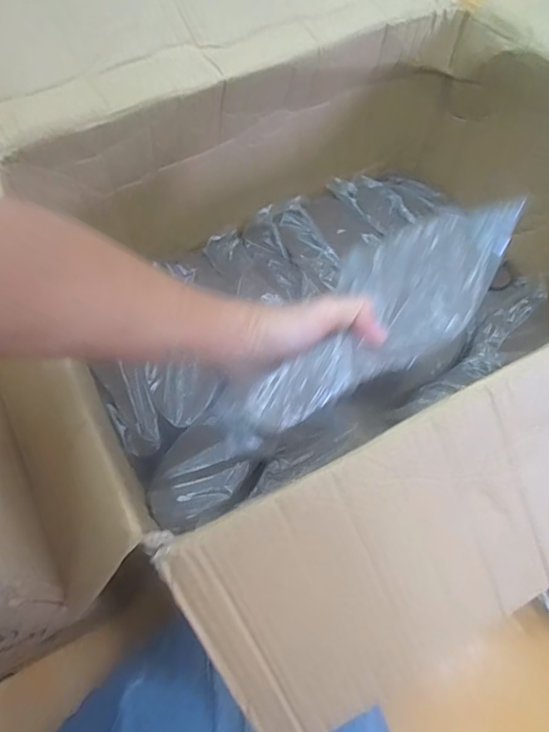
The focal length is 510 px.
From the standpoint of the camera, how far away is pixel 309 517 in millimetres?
321

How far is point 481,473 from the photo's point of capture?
357mm

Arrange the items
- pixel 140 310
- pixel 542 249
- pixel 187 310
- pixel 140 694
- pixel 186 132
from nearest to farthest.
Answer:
pixel 140 310, pixel 187 310, pixel 140 694, pixel 186 132, pixel 542 249

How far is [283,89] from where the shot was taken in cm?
56.8

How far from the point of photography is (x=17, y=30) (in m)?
0.475

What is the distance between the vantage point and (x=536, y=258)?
26.49 inches

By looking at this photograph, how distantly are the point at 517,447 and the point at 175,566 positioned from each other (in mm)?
247

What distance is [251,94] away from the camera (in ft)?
1.801

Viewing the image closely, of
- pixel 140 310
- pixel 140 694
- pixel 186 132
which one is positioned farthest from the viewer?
pixel 186 132

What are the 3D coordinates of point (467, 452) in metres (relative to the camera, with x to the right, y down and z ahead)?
(0.131, 0.059, 0.350)

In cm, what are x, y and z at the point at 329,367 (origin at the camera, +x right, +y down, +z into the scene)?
(3.7, 0.1, 33.9)

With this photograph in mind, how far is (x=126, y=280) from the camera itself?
26.2cm

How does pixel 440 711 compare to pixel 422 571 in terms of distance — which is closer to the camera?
pixel 422 571

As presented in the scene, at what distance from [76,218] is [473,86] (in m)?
0.495

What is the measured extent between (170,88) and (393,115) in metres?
0.334

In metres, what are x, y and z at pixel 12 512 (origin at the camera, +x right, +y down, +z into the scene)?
(-0.203, 0.113, 0.396)

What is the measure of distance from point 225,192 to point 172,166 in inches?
3.96

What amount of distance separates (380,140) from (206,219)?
0.903ft

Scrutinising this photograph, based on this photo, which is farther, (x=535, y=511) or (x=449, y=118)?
(x=449, y=118)

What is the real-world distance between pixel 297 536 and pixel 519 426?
0.175 metres

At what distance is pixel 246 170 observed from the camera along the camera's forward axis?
0.669 metres

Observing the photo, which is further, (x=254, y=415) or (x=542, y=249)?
(x=542, y=249)

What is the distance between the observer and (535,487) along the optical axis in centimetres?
37.4
